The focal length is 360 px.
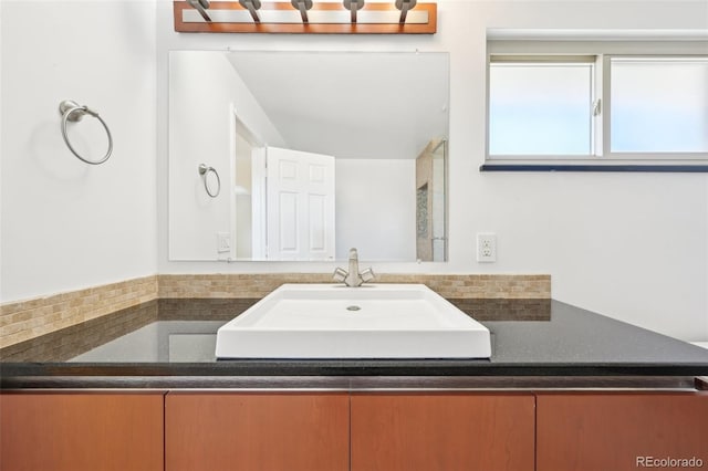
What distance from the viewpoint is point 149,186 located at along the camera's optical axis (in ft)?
4.28

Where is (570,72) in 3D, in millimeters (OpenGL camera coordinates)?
(878, 662, -1444)

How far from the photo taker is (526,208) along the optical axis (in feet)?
4.35

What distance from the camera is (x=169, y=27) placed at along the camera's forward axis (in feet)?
4.34

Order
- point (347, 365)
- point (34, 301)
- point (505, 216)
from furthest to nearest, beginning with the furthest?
1. point (505, 216)
2. point (34, 301)
3. point (347, 365)

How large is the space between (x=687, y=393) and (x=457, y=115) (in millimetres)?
1020

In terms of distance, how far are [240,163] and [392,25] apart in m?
0.75

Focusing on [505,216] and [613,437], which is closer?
[613,437]

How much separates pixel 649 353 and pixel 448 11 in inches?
48.8

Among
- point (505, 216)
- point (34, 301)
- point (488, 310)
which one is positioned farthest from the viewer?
point (505, 216)

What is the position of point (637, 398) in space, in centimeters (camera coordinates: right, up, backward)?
(54, -31, -67)

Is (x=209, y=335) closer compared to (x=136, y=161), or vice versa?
(x=209, y=335)

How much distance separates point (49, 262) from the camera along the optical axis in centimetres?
88

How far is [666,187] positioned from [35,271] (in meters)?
1.99

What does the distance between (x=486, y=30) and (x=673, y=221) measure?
99cm

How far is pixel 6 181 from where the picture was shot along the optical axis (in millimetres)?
771

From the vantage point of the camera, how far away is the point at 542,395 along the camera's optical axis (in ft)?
2.23

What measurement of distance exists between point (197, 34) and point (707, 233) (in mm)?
2044

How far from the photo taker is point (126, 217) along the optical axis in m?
1.17

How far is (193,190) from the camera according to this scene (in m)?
1.35

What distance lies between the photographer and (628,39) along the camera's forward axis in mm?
1372

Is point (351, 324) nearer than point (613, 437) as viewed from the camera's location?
No

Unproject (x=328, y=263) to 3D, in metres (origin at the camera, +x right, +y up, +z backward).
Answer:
(-0.10, -0.11, -1.33)
